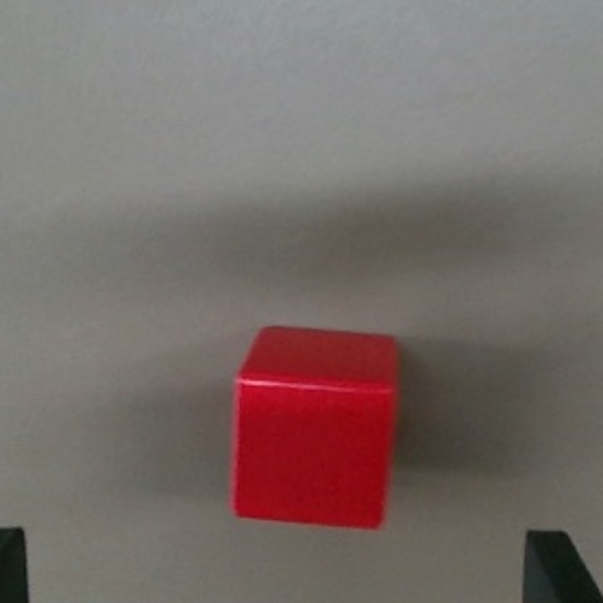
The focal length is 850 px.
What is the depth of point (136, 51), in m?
0.285
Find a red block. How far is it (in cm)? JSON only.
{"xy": [316, 390], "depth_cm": 25.1}
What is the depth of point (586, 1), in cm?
27.3
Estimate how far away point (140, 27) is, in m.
0.284
